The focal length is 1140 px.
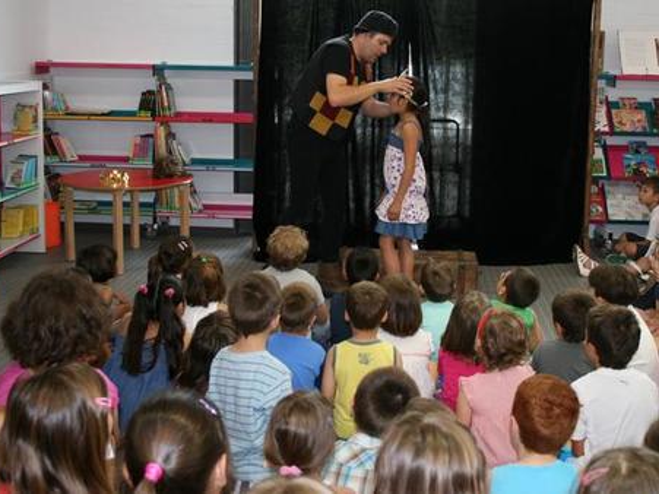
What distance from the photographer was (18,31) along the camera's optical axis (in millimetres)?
8611

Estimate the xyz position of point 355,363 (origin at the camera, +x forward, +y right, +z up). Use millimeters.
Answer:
(3654, 84, -372)

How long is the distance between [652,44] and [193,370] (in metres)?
5.89

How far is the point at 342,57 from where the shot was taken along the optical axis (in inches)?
241

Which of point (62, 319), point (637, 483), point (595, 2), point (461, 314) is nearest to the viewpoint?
point (637, 483)

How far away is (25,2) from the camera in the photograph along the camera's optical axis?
8.74 m

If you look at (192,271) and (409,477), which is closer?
(409,477)

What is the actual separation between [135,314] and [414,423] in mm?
1820

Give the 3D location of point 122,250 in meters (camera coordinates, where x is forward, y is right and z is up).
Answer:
(7.65, -1.38, -0.02)

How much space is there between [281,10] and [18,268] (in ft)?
8.25

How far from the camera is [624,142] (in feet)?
28.6

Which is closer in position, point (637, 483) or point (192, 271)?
point (637, 483)

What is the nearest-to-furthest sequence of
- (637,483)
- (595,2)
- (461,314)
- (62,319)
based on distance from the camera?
(637,483) → (62,319) → (461,314) → (595,2)

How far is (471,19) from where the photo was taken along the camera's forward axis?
7890 millimetres

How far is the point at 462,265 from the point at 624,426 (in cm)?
364

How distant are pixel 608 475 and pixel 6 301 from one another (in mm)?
5524

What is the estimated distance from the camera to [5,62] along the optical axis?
8401 millimetres

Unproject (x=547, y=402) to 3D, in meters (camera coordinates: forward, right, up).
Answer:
(2.71, 0.52, -0.37)

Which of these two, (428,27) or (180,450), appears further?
(428,27)

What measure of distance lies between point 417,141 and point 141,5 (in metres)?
3.77

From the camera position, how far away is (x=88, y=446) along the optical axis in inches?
86.4

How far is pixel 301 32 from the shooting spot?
26.0 ft

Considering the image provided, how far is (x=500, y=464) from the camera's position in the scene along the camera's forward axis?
11.0ft
